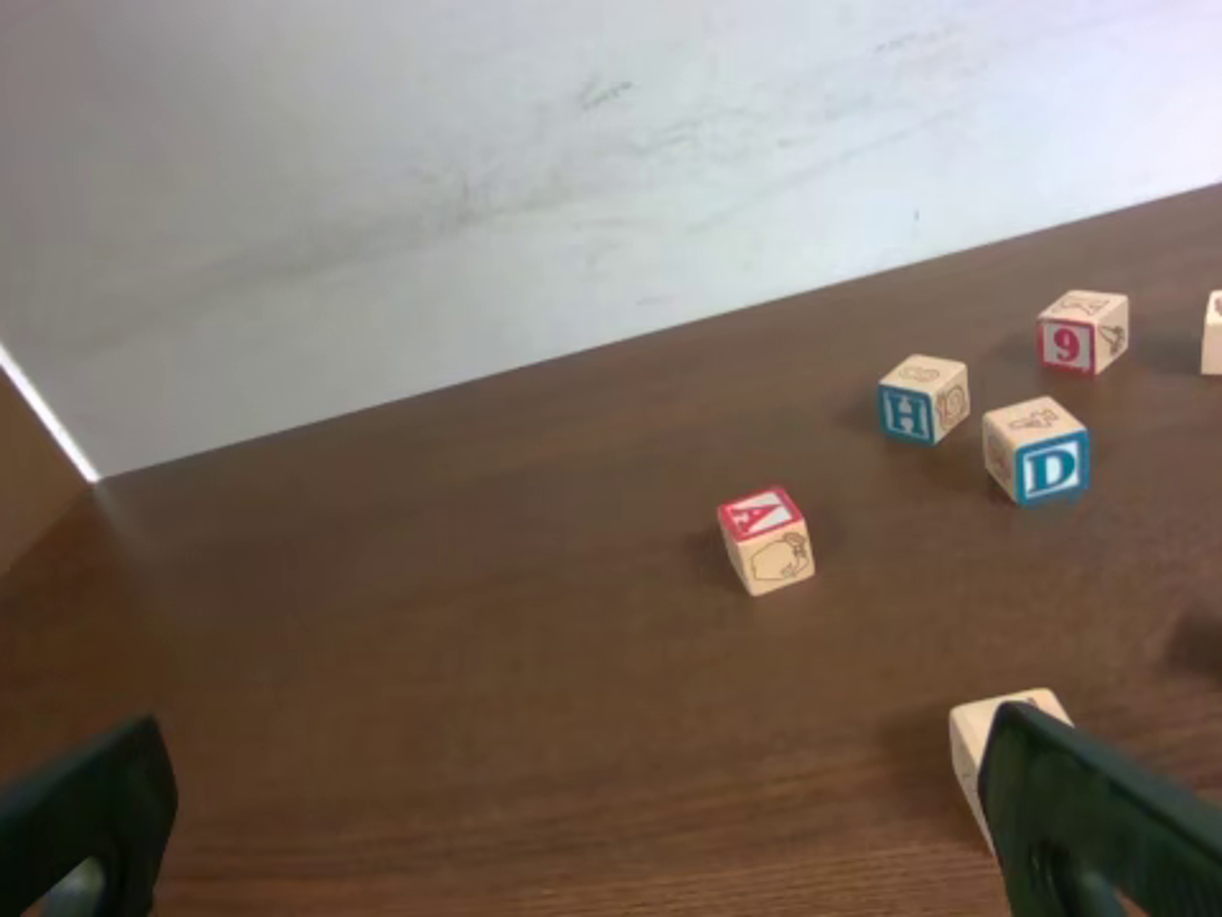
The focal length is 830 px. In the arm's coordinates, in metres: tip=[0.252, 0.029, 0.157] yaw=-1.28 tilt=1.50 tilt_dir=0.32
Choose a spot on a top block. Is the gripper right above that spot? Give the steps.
Top block: at (1085, 317)
Spot straight below the gripper: below the image
Error right in the image ≈ 0.214 m
Error up in the image ≈ 0.318 m
Image right, in the arm's axes = (cos(yaw), sin(yaw)) = (cos(-1.28), sin(-1.28)) = (0.287, -0.958)
Image up, in the arm's axes = (-sin(yaw), cos(yaw)) = (0.958, 0.287)
Move = error right · image right + error up · image up = 0.214 · (0.287, -0.958) + 0.318 · (0.958, 0.287) = (0.366, -0.114) m
Target = tip + move = (0.252, 0.029) + (0.366, -0.114) = (0.618, -0.085) m
Distance to move = √(0.366² + (-0.114)²) = 0.383 m
Lined up (within 0.02 m)? 0.383 ≥ 0.02, so no
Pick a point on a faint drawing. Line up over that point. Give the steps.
Faint drawing: at (780, 561)
Spot straight below the gripper: below the image
Error right in the image ≈ 0.038 m
Error up in the image ≈ 0.212 m
Image right, in the arm's axes = (cos(yaw), sin(yaw)) = (cos(-1.28), sin(-1.28)) = (0.287, -0.958)
Image up, in the arm's axes = (-sin(yaw), cos(yaw)) = (0.958, 0.287)
Move = error right · image right + error up · image up = 0.038 · (0.287, -0.958) + 0.212 · (0.958, 0.287) = (0.214, 0.024) m
Target = tip + move = (0.252, 0.029) + (0.214, 0.024) = (0.466, 0.053) m
Distance to move = √(0.214² + 0.024²) = 0.215 m
Lined up before the move (within 0.02 m)? 0.215 ≥ 0.02, so no
